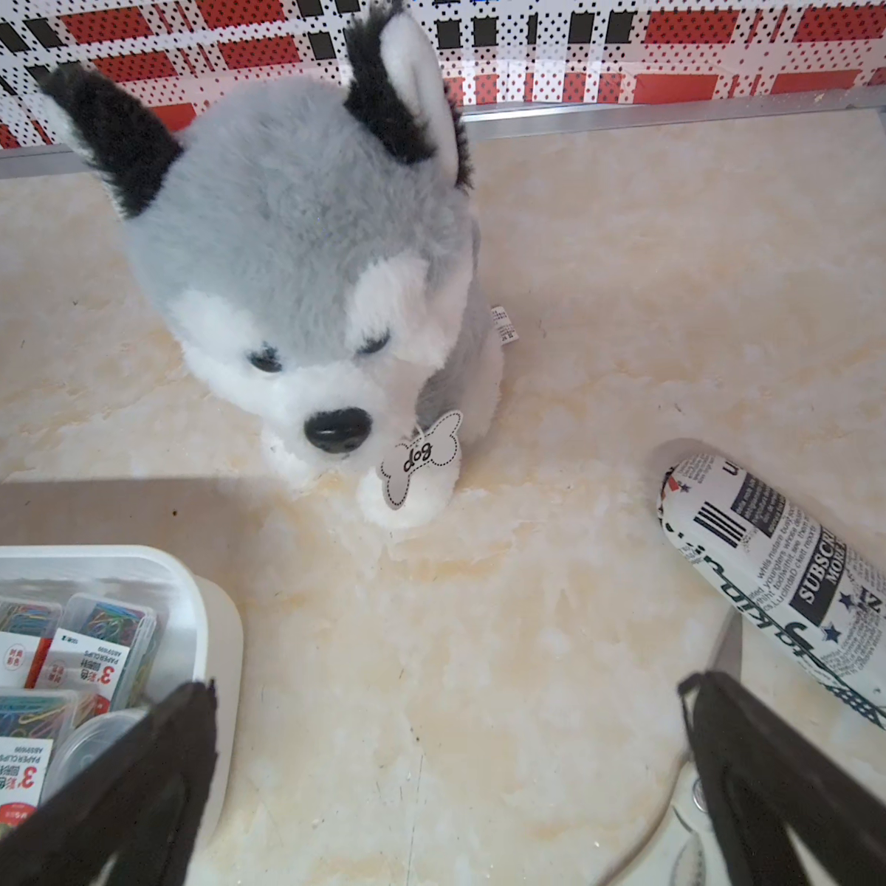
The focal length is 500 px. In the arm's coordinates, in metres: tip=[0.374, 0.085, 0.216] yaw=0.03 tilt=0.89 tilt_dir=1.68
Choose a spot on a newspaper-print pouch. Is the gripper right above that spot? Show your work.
Newspaper-print pouch: pixel (808, 590)
Where the gripper would land: (482, 692)
Error right in the image ≈ 0.167 m
Error up in the image ≈ 0.047 m
Image right, in the arm's axes = (cos(yaw), sin(yaw)) = (cos(0.03), sin(0.03)) = (1.000, 0.030)
Image up, in the arm's axes = (-sin(yaw), cos(yaw)) = (-0.030, 1.000)
Move = error right * image right + error up * image up = 0.167 * (1.000, 0.030) + 0.047 * (-0.030, 1.000) = (0.166, 0.052) m
Target = tip + move = (0.374, 0.085) + (0.166, 0.052) = (0.540, 0.137) m
Distance to move = sqrt(0.166^2 + 0.052^2) = 0.174 m
Lined up (within 0.02 m)? 0.174 >= 0.02, so no
